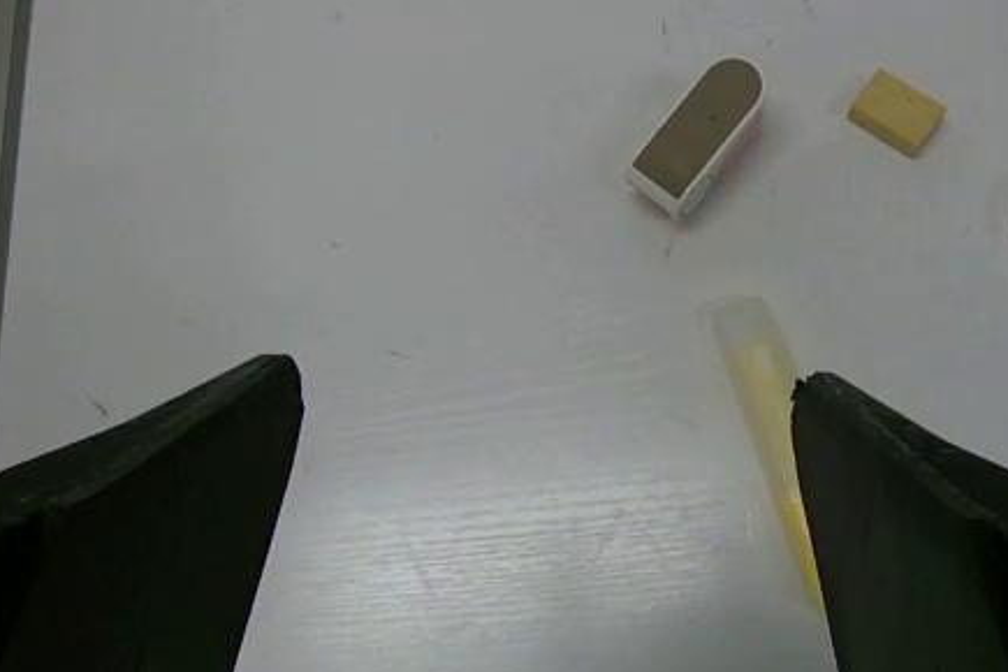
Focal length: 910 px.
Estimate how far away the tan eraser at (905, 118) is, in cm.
36.9
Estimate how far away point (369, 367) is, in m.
0.368
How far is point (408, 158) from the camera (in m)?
0.397
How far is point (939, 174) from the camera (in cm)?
37.0
